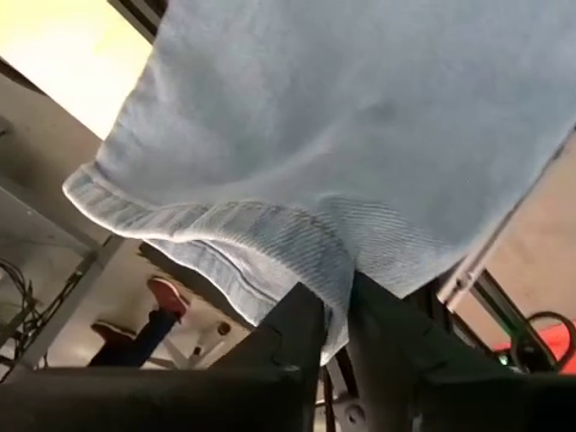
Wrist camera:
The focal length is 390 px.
Which is at a greater distance from the camera, pixel (269, 355) or pixel (58, 42)? The farther one is pixel (58, 42).
hey which is further back, pixel (137, 71) or pixel (364, 366) I'd go with pixel (137, 71).
What's the camera depth reading for pixel (313, 282)? Pixel (313, 282) sits about 9 cm away.
Camera distance of pixel (115, 94)? Roughly 32 cm from the viewpoint.
Is pixel (375, 309) less than 20 cm from the camera? Yes
